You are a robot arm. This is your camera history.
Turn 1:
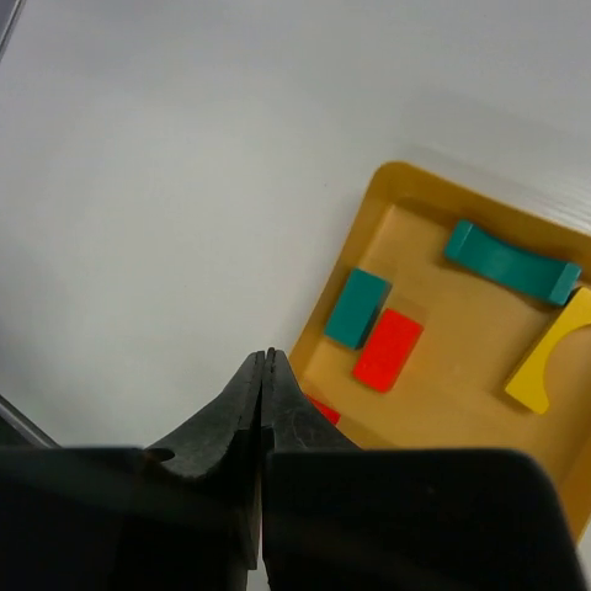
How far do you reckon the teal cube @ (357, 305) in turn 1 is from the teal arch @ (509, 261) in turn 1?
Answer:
Approximately 0.098 m.
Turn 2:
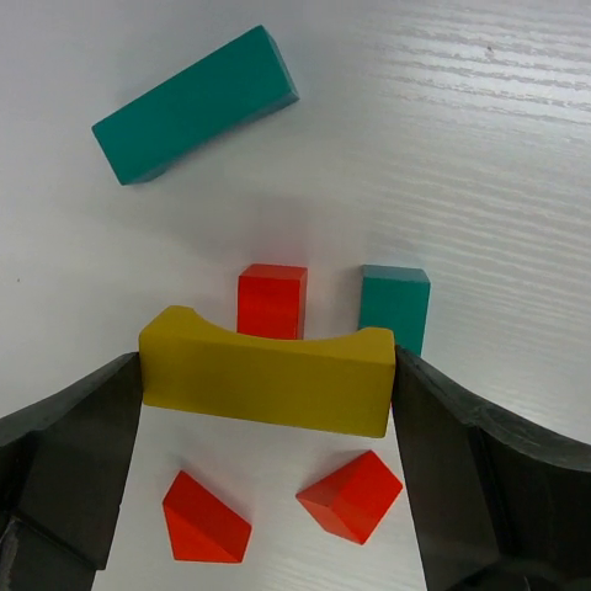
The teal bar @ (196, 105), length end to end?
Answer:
0.075 m or so.
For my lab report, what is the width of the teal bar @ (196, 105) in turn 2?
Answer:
Approximately 0.026 m.
